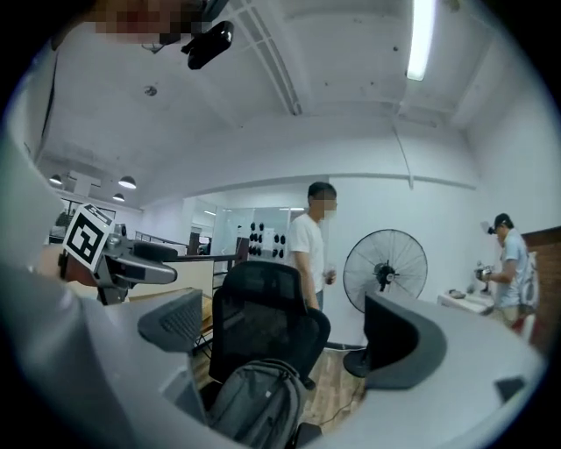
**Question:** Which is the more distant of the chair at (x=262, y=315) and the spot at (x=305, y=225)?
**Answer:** spot at (x=305, y=225)

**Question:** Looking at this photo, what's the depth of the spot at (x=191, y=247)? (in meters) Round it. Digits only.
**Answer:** 2.49

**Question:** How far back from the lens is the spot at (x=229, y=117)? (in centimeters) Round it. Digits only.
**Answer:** 201

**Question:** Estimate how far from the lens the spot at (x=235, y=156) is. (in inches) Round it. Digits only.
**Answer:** 86

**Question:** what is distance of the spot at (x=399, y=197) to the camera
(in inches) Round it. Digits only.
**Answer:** 48

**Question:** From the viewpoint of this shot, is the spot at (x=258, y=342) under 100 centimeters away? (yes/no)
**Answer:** yes

